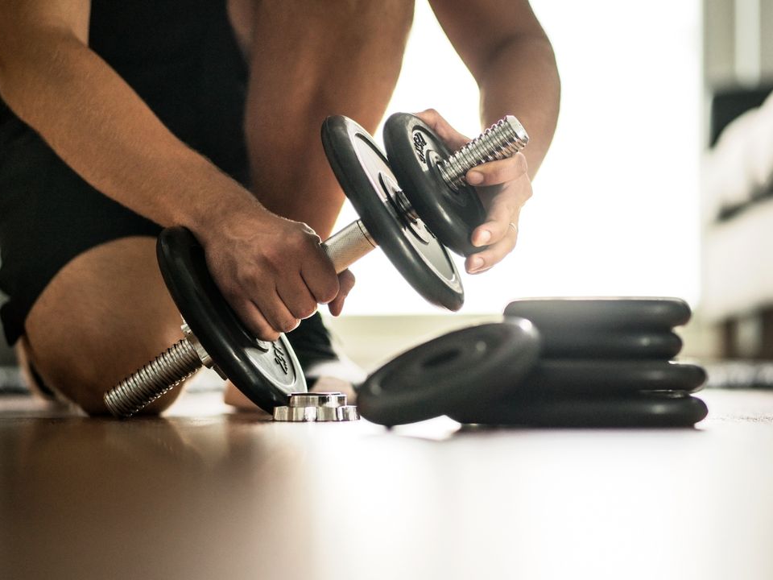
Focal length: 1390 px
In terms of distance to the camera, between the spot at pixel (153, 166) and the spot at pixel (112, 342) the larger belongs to the spot at pixel (112, 342).
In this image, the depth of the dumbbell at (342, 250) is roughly 100.5 cm.
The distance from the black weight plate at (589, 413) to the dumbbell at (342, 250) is 21.6 cm.
